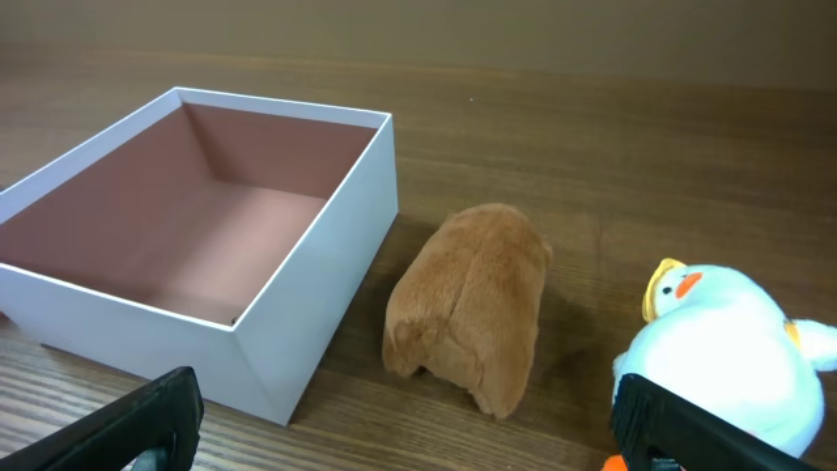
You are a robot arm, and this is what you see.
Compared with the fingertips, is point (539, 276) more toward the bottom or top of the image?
Point (539, 276) is closer to the top edge than the fingertips.
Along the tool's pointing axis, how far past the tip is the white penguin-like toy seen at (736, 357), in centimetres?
Approximately 6.3 cm.
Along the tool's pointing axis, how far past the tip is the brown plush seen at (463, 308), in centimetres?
Approximately 9.2 cm.
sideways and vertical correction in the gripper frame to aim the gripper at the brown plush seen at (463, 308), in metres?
The sideways and vertical offset from the gripper's axis to the brown plush seen at (463, 308) is 0.022 m to the right and 0.041 m down.
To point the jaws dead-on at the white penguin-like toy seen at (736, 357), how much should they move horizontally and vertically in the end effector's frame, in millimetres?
Move 130 mm to the right and 45 mm down.
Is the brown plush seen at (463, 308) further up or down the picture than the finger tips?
The brown plush seen at (463, 308) is further up in the picture.
